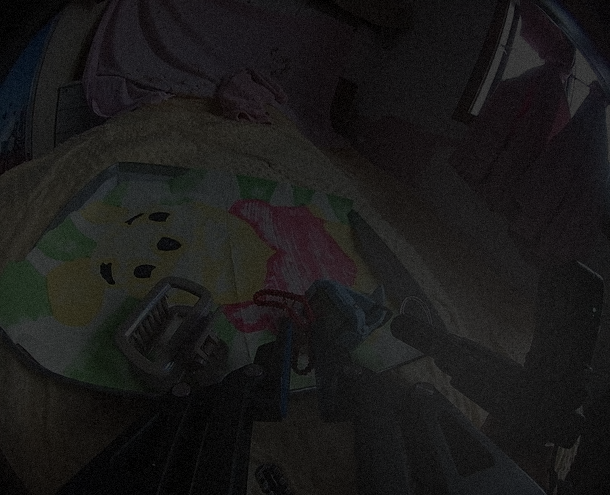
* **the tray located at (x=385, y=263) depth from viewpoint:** 0.285 m
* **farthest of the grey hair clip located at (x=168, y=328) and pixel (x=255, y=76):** Pixel (x=255, y=76)
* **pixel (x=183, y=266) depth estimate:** 0.174 m
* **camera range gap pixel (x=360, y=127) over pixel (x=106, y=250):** 1.316 m
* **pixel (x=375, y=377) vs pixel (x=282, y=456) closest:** Pixel (x=375, y=377)
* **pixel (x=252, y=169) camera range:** 0.401 m
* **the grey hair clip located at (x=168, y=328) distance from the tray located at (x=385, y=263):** 0.252 m
